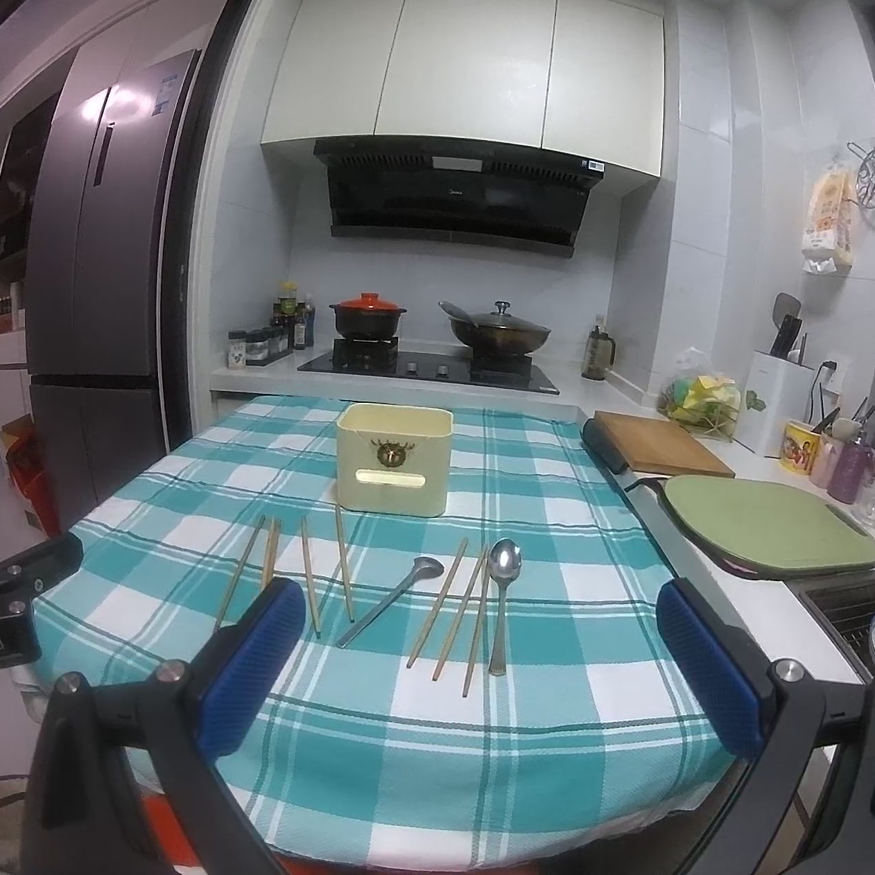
Question: Which one is more in the foreground, the box at (391, 451) or the wooden cutting board at (653, 444)?
Answer: The box

Question: Measure the width of the box at (391, 451) from the image.
Answer: 6.2 inches

Question: Please report the distance between the lens and the large spoon at (503, 563).
Answer: 19.4 inches

